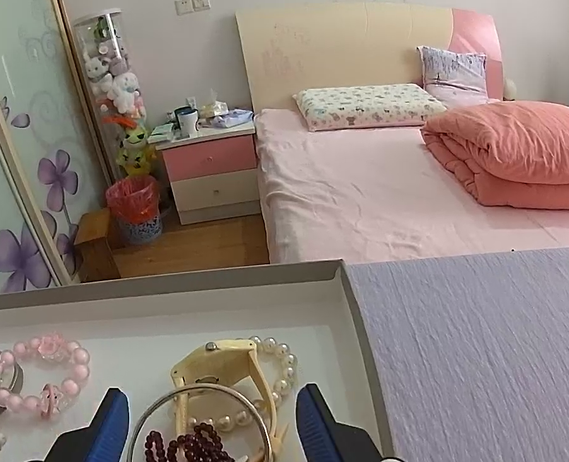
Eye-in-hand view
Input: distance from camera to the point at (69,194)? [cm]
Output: Estimated at 161.0 centimetres.
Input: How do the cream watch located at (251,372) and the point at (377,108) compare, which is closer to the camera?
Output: The cream watch located at (251,372) is in front.
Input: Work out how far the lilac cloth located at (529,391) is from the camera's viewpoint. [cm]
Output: 18.6 centimetres, roughly.
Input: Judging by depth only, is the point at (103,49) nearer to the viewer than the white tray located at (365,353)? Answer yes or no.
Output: No
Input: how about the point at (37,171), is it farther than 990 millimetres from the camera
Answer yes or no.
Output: Yes
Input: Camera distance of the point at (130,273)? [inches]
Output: Somewhere near 64.0 inches.
